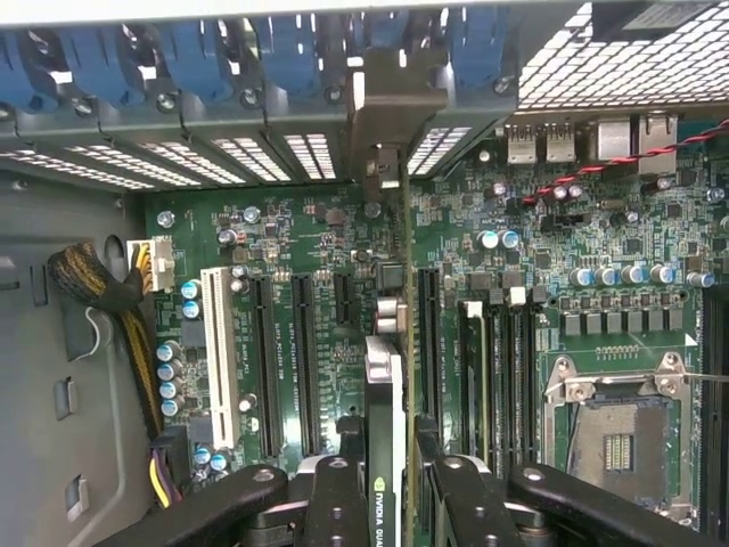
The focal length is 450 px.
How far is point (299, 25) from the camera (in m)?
0.093
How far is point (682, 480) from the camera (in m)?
0.230
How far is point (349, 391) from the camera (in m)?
0.224
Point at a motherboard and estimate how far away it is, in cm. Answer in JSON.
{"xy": [558, 301], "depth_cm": 22.3}
